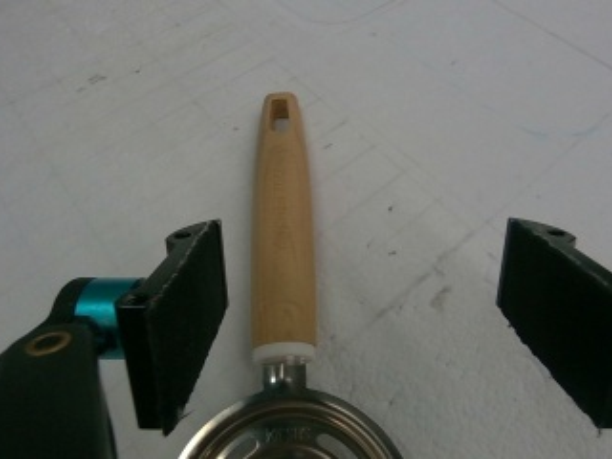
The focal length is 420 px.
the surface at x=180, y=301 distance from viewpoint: 7.6 cm.
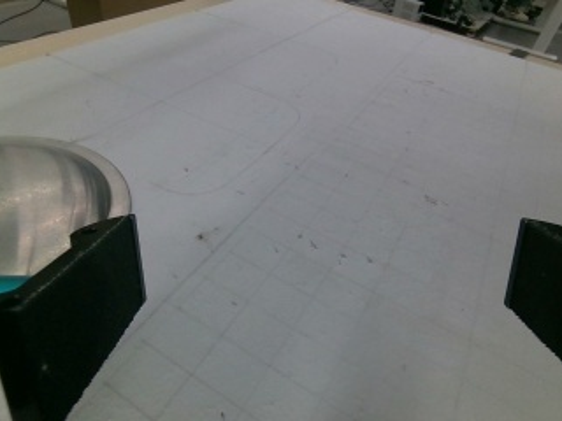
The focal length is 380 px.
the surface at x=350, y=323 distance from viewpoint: 17.0 cm.
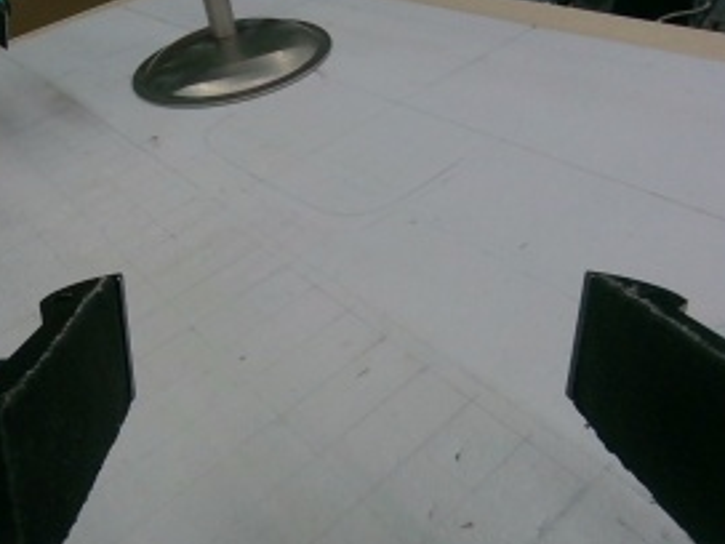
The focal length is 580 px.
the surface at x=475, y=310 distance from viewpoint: 20.8 cm.
